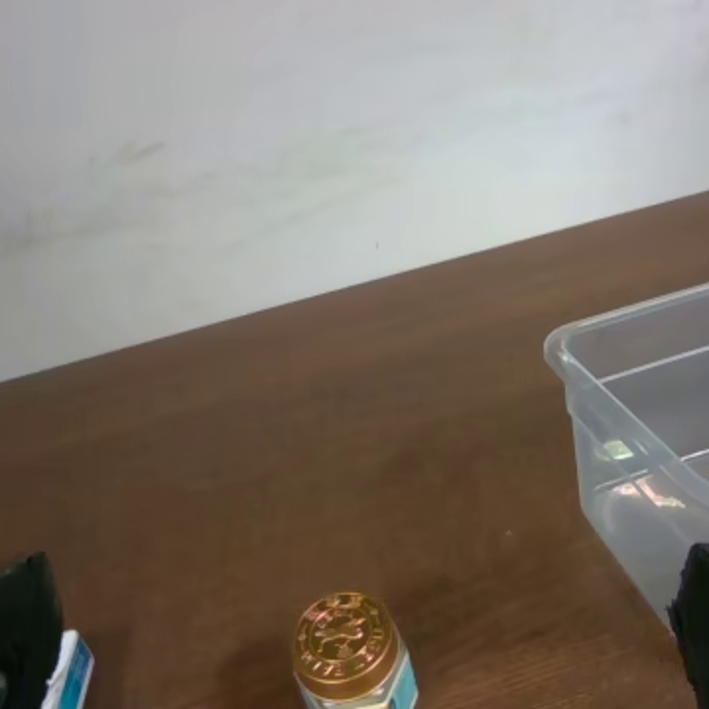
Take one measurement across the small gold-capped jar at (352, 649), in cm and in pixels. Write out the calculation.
Actual size ≈ 4.1 cm
Edge pixels: (292, 649), (406, 649)
Apparent size = 406 − 292 = 114 px
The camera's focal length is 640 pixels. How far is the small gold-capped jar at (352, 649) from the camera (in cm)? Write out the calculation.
Distance from the camera = focal length × actual size / apparent size = 640 × 4.1 / 114 = 23.0 cm
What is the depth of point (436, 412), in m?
0.427
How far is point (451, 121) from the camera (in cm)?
58.6
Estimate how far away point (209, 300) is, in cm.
60.7
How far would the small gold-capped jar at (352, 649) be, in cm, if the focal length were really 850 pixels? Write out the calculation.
Distance from the camera = focal length × actual size / apparent size = 850 × 4.1 / 114 = 30.6 cm
